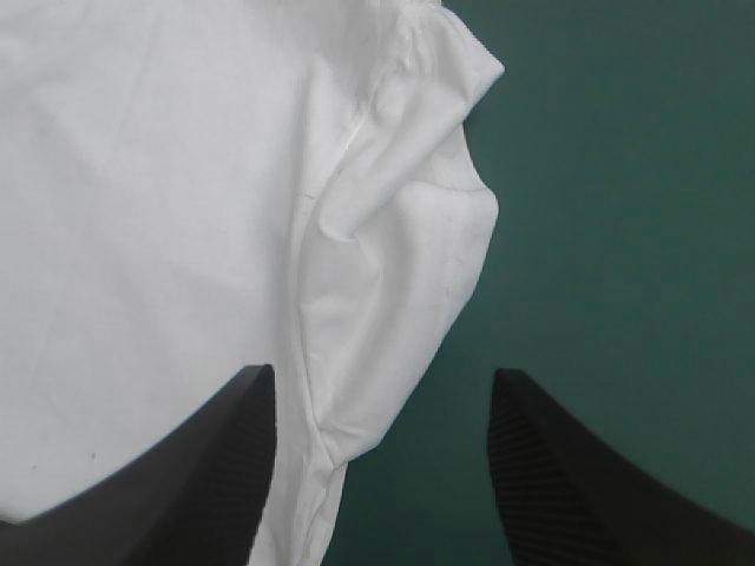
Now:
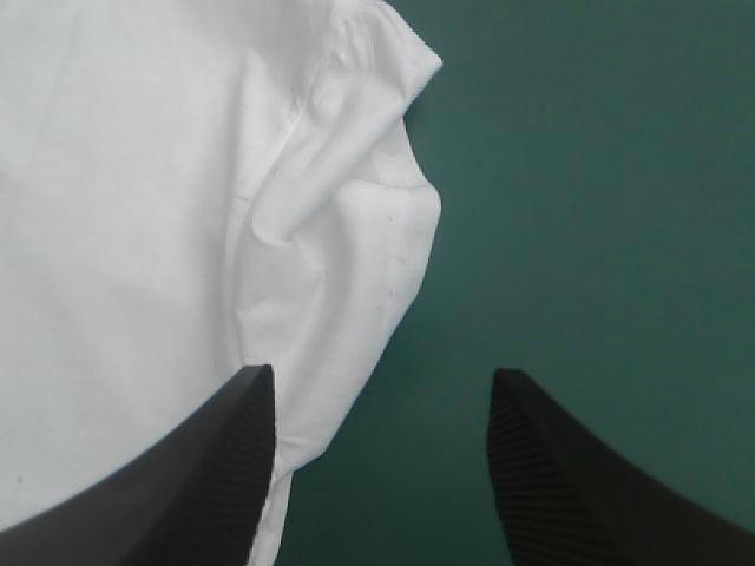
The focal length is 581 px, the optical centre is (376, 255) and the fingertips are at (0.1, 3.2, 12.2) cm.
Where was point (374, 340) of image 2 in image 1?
[430, 337]
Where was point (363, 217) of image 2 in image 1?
[423, 218]
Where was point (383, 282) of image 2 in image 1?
[440, 282]
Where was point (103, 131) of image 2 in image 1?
[178, 129]
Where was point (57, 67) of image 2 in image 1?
[138, 67]
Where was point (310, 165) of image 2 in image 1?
[374, 166]
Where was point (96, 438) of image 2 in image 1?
[163, 420]
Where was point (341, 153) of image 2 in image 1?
[403, 155]
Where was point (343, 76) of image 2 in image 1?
[407, 81]
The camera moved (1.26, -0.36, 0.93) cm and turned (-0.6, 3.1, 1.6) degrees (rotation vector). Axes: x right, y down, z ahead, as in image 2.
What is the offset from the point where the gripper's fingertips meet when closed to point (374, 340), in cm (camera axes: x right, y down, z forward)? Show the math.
Same point in image 1: (430, 337)
Lens distortion: small
With the camera's turn undone = (430, 337) rotated by (0.6, -3.1, -1.6) degrees = (401, 329)
Disparity in x = 401 - 374 = 27 px
Pixels from centre = 401 - 376 = 25 px
Depth = (focal length × move right - pixels from centre × move ahead) / disparity = (581 × 1.26 - 25 × 0.93) / 27 = (732.06 - 23.25) / 27 = 708.81 / 27 = 26.3 cm
Right of the camera = (x - centre x) × depth / focal length = (374 - 376) × 26.3 / 581 = -0.1 cm
Down from the camera = (y - centre y) × depth / focal length = (340 - 255) × 26.3 / 581 = 3.8 cm
From the fingertips = (right, down, depth) - fingertips = (-0.1, 3.8, 26.3) - (0.1, 3.2, 12.2) = (-0.2, 0.6, 14.1) cm
Is that point where the fingertips would close? no
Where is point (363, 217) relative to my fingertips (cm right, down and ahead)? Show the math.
Same point in image 1: (423, 218)
Lens distortion: small
With the camera's turn undone = (423, 218) rotated by (0.6, -3.1, -1.6) degrees = (390, 211)
Disparity in x = 390 - 363 = 27 px
Pixels from centre = 390 - 376 = 14 px
Depth = (focal length × move right - pixels from centre × move ahead) / disparity = (581 × 1.26 - 14 × 0.93) / 27 = (732.06 - 13.02) / 27 = 719.04 / 27 = 26.6 cm
Right of the camera = (x - centre x) × depth / focal length = (363 - 376) × 26.6 / 581 = -0.6 cm
Down from the camera = (y - centre y) × depth / focal length = (217 - 255) × 26.6 / 581 = -1.7 cm
From the fingertips = (right, down, depth) - fingertips = (-0.6, -1.7, 26.6) - (0.1, 3.2, 12.2) = (-0.7, -4.9, 14.4) cm
Is that point where the fingertips would close? no
